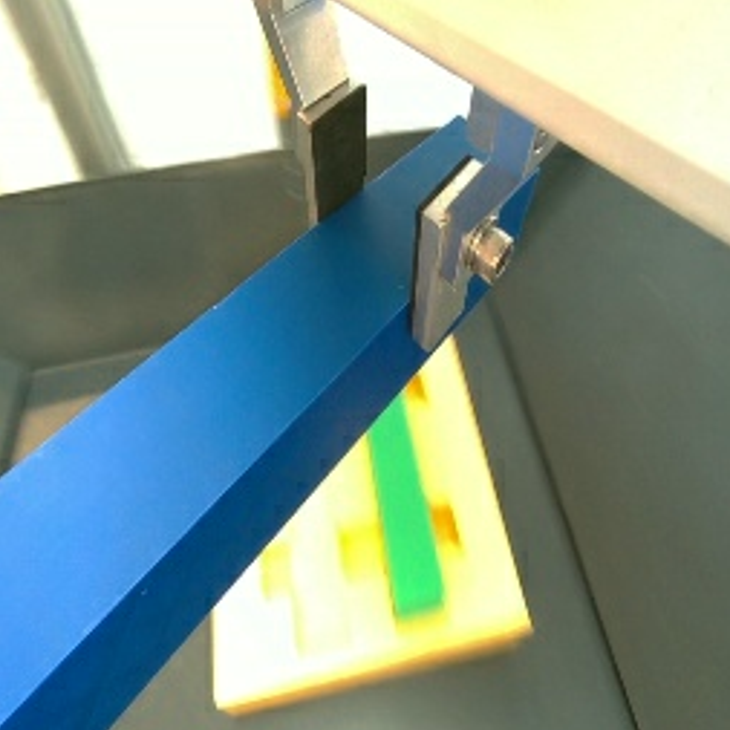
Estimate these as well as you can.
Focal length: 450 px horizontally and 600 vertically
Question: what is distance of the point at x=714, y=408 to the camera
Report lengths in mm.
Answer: 344

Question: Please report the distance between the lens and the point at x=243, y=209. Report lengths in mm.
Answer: 449

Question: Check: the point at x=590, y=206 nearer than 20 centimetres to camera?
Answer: no

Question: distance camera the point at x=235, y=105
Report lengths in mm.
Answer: 485

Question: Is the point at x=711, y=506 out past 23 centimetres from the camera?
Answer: yes

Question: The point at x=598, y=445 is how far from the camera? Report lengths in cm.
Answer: 40.3

